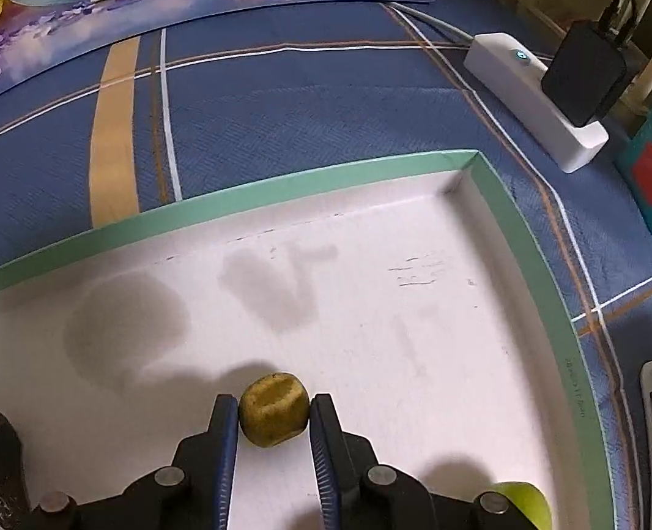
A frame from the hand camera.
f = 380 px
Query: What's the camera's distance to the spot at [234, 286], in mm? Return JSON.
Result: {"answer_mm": 151}
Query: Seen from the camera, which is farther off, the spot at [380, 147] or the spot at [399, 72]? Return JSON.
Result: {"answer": "spot at [399, 72]"}
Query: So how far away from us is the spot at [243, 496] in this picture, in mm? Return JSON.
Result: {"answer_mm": 116}
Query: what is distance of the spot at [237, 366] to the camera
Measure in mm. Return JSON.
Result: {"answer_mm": 137}
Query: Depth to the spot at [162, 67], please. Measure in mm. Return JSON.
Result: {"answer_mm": 212}
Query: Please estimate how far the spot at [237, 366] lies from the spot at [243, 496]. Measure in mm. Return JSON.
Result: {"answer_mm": 50}
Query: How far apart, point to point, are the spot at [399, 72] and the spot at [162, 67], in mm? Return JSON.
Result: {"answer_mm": 158}
